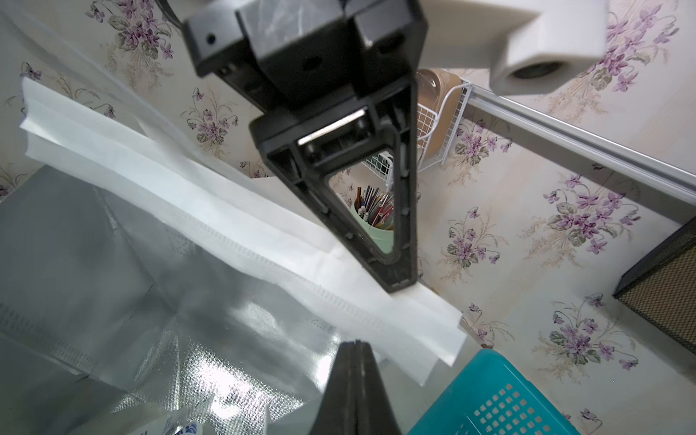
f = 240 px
What is the distance between pixel (124, 182) and pixel (397, 344), measured point to point? Measure in inches. Format: JSON
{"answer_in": 5.8}
Tell me: pixel (397, 344) or pixel (599, 211), which is nearer the camera? Format: JSON
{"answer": "pixel (397, 344)"}
distance camera pixel (466, 41)
Measure in inches. Format: JSON
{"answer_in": 4.0}
Estimate the distance that separates pixel (633, 196) and pixel (599, 211). Measure in inches. Format: JSON
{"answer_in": 1.7}
How far off is pixel (633, 196) from whoever took this picture? Measure in inches. Format: JSON
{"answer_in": 14.5}
In this photo, does pixel (326, 125) lie less than 6in from the point the shot was taken from? Format: JSON
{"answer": true}
Estimate depth: pixel (124, 182). Measure in inches. Format: JSON
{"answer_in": 4.6}
how about pixel (544, 119), is it farther than 7in from the camera
Format: JSON
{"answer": true}
